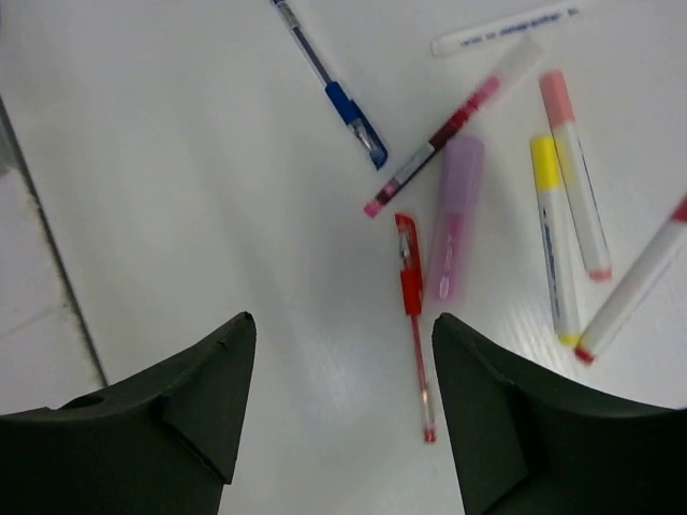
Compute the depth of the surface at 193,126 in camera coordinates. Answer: Somewhere near 315 millimetres.
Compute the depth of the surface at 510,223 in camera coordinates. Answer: Somewhere near 256 millimetres.
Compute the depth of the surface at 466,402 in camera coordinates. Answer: Somewhere near 109 millimetres.
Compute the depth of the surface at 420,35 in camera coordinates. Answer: Somewhere near 266 millimetres.
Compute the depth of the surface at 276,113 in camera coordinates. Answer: Somewhere near 296 millimetres.
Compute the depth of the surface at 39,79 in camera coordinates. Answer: Somewhere near 354 millimetres.
